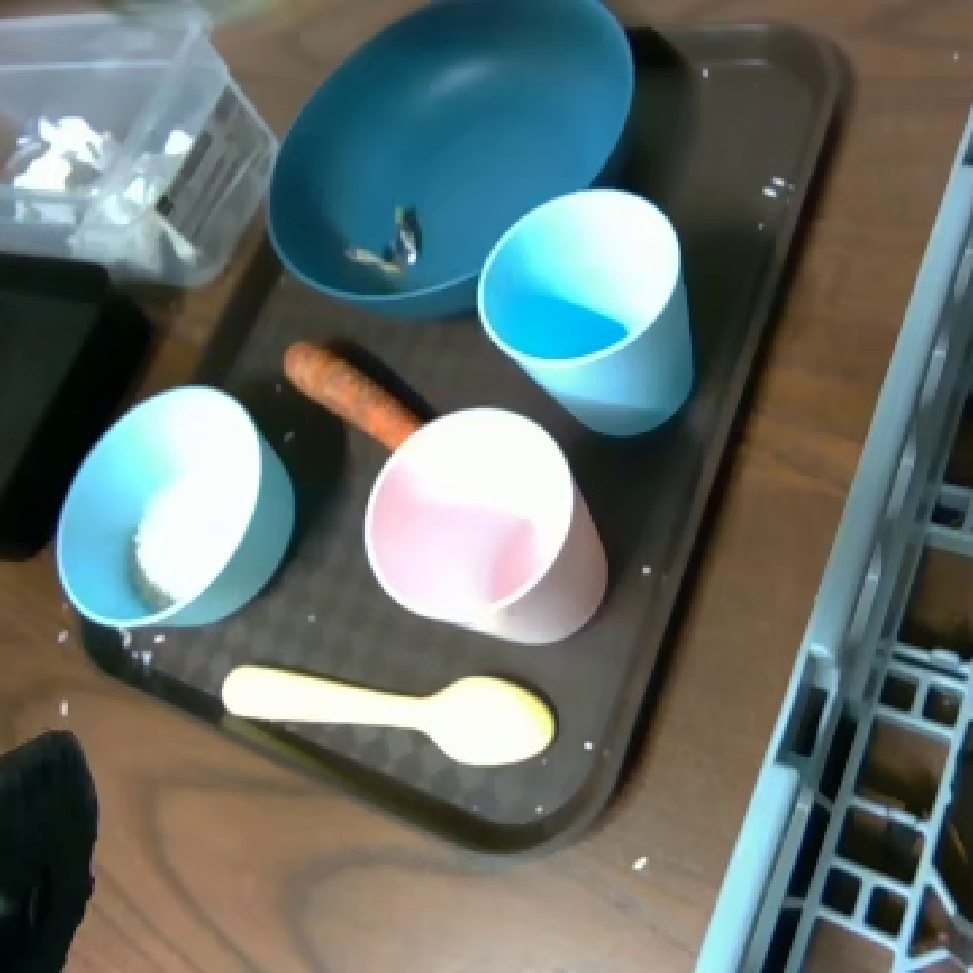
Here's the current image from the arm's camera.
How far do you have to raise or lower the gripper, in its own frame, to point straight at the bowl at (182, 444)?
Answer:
9.5 cm down
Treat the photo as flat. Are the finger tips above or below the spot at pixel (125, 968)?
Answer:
above
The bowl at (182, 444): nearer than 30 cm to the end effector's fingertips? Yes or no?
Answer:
no
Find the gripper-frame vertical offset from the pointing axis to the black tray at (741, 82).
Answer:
7.2 cm up
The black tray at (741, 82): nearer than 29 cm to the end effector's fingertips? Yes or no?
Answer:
no
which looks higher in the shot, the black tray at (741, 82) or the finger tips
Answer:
the black tray at (741, 82)
